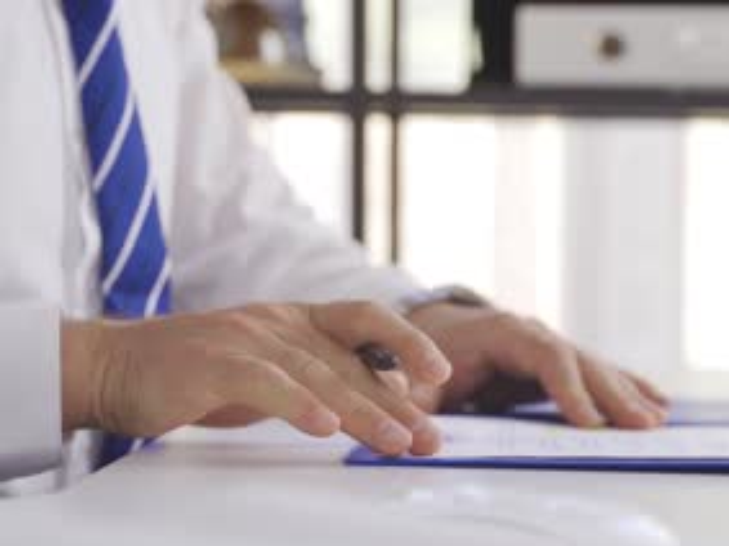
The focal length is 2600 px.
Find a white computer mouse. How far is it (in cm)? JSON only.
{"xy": [542, 518], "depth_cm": 83.6}
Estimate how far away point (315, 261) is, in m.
1.548
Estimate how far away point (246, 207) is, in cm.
157.3
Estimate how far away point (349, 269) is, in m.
1.517
